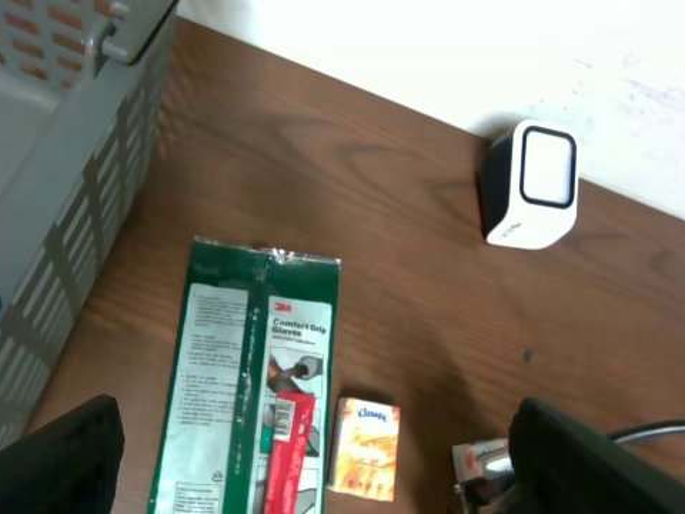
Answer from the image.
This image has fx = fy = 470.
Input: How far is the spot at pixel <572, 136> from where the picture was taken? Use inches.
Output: 20.6 in.
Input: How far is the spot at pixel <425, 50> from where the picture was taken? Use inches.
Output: 19.9 in.
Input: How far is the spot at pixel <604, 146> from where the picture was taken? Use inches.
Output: 23.1 in.
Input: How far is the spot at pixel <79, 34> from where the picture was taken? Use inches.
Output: 13.6 in.
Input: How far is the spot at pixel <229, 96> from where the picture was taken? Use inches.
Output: 19.4 in.
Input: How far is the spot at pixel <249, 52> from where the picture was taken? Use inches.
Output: 20.6 in.
